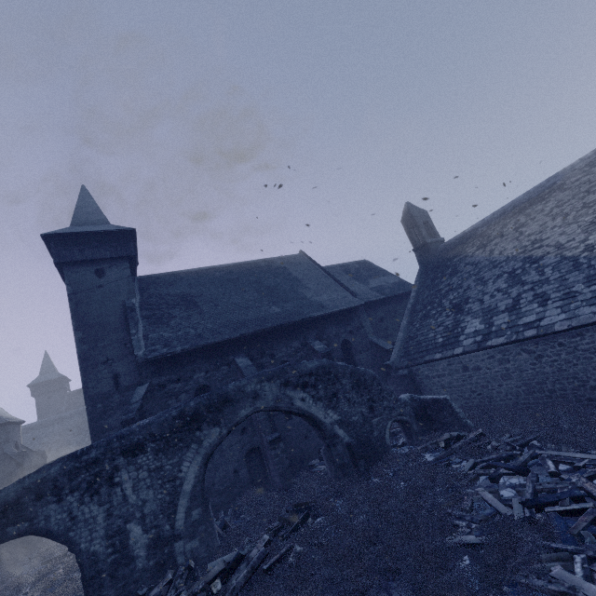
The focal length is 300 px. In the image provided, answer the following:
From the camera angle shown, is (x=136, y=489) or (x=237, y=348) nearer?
(x=136, y=489)

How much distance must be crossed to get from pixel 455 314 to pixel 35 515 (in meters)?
17.1

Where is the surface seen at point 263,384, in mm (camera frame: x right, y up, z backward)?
(-1269, -3130, -10828)

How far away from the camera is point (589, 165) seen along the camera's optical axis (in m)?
13.1

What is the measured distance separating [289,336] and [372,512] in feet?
32.5

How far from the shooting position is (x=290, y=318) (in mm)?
17125

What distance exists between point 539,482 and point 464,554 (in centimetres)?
298

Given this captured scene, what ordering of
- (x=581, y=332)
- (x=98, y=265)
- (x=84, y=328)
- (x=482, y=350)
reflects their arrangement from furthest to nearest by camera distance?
(x=98, y=265)
(x=84, y=328)
(x=482, y=350)
(x=581, y=332)

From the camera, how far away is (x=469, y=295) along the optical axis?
48.8 feet

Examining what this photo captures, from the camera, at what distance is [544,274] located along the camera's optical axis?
11789 mm

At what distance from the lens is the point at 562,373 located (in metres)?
10.4

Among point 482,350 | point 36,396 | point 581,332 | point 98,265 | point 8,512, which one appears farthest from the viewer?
point 36,396

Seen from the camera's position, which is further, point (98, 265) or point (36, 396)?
point (36, 396)

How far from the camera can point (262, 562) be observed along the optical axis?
293 inches

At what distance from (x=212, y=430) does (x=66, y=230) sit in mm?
14347

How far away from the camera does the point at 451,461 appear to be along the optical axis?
983 cm

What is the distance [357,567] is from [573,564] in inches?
142

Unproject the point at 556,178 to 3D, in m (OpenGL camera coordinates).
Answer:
(12.48, 5.78, -14.39)

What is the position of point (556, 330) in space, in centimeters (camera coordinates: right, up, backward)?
(877, -109, -1012)

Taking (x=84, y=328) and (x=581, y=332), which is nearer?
(x=581, y=332)

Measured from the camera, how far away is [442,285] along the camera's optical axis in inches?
684

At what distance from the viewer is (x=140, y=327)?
14.7m

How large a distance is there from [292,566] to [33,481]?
711 centimetres
